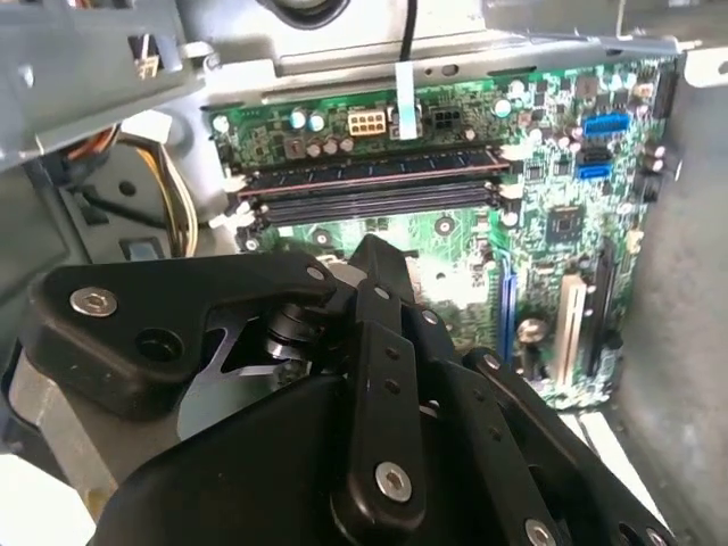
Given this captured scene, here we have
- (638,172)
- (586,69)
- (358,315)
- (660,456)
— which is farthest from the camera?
(660,456)

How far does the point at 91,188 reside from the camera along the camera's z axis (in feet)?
0.891

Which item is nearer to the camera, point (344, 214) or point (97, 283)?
point (97, 283)

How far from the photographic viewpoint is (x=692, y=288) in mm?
238

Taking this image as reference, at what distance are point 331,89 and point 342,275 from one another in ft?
0.499

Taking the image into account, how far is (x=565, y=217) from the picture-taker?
266 mm

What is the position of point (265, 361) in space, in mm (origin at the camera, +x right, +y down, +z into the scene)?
(-23, 21, 104)

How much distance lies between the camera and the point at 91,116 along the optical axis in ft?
0.469

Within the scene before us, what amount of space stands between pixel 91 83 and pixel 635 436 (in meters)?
0.371

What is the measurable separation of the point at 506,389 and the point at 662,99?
0.208 m

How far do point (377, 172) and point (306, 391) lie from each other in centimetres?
16.2

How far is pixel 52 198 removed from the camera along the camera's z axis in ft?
0.882

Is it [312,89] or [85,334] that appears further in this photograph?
[312,89]

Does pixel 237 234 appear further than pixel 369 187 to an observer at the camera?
Yes

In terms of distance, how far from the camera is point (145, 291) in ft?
0.254

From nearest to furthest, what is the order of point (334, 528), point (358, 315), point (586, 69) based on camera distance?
point (334, 528), point (358, 315), point (586, 69)

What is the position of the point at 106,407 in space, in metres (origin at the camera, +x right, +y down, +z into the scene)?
(-0.038, 0.020, 0.066)

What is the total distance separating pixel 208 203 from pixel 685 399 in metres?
0.302

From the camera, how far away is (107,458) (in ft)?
0.197

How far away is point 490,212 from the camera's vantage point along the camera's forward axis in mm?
266

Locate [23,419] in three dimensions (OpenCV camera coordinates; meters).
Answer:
(-0.054, 0.023, 0.071)

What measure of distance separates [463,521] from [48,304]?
0.070 meters

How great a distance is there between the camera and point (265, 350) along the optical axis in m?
0.105
